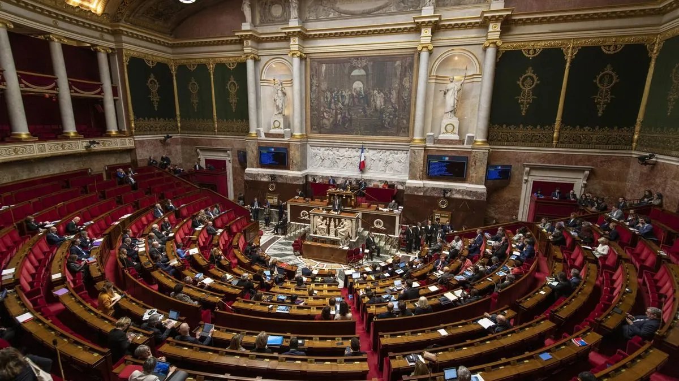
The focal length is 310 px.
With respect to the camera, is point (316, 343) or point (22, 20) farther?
point (22, 20)

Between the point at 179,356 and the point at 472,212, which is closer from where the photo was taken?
the point at 179,356

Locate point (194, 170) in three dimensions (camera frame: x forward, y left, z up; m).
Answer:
(21.25, 9.85, 1.33)

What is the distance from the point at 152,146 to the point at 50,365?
18.4 m

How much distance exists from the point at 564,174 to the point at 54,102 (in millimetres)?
26591

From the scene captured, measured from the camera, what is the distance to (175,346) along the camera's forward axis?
17.9 feet

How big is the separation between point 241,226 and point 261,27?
496 inches

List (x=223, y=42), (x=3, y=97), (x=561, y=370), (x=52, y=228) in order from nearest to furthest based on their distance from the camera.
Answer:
(x=561, y=370)
(x=52, y=228)
(x=3, y=97)
(x=223, y=42)

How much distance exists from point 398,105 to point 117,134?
16100 millimetres

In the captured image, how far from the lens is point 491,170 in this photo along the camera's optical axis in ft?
53.5

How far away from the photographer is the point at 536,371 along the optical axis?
184 inches

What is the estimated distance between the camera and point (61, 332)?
5090mm

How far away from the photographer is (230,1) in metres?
19.4

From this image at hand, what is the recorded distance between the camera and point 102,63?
1703 cm

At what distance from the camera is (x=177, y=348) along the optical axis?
5383 millimetres

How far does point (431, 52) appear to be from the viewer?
653 inches

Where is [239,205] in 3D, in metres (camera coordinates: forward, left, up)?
(17.44, 5.56, -0.84)

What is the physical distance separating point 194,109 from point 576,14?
2193 cm

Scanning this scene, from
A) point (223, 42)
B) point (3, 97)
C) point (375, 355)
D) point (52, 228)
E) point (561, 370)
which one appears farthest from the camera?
point (223, 42)

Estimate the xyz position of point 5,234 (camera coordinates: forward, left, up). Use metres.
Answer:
(8.64, 9.22, -1.21)

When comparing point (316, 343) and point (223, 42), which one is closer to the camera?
point (316, 343)

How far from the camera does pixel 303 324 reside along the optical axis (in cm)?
669

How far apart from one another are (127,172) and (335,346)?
16.3m
